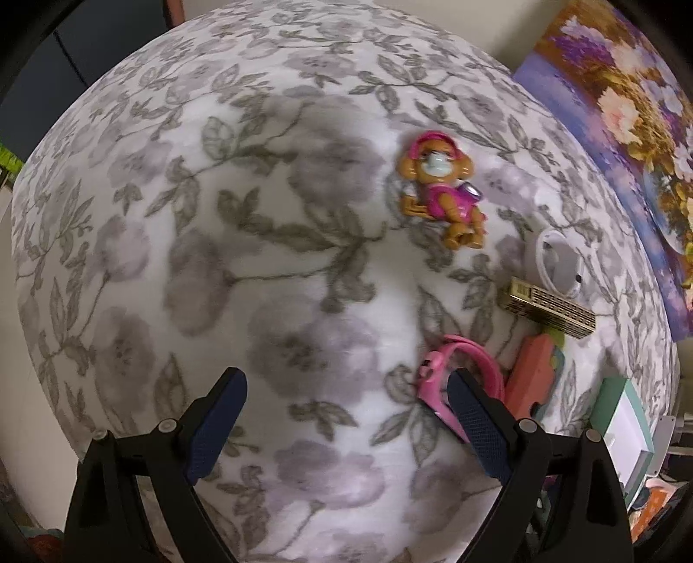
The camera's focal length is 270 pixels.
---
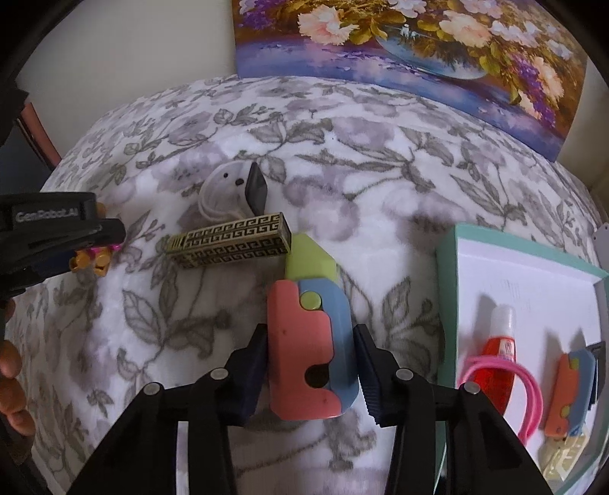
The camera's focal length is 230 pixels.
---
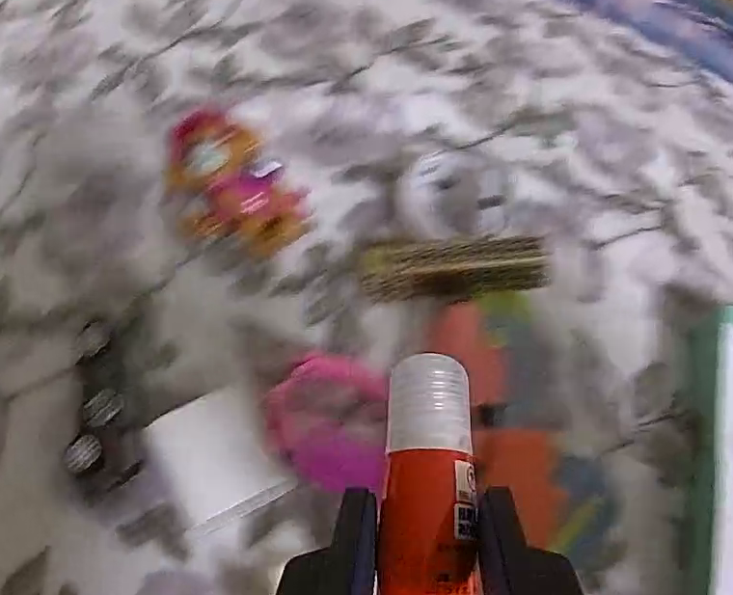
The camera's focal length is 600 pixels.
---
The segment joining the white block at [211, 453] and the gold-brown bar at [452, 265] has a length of 0.125 m.
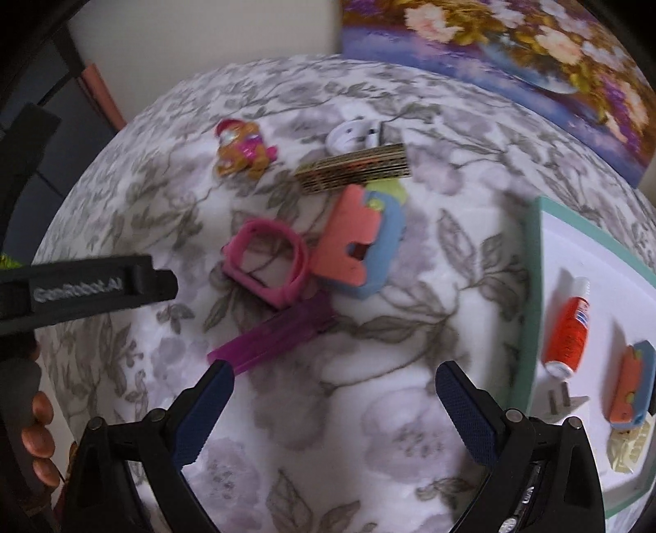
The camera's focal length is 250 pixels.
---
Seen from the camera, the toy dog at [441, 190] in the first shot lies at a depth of 0.143 m.
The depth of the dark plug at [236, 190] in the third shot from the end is 0.132 m.
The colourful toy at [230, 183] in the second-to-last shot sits 0.262 m from the camera.
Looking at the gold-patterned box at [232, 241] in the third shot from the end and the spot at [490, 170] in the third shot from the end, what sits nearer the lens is the gold-patterned box at [232, 241] in the third shot from the end.
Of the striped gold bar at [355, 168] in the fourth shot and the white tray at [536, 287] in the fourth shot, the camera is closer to the white tray.
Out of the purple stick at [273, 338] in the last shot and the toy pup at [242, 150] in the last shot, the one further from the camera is the toy pup.
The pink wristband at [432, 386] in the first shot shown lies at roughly 0.129 m from the camera.
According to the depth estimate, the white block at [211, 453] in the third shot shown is 0.201 m from the camera.
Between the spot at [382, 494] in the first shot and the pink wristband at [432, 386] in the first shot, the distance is 0.079 m.
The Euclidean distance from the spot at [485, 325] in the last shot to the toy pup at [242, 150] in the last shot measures 0.225 m.
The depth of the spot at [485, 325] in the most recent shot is 0.131 m.
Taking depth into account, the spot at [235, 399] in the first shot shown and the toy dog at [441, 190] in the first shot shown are 0.154 m apart.
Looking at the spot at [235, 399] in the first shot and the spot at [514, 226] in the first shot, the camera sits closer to the spot at [235, 399] in the first shot.
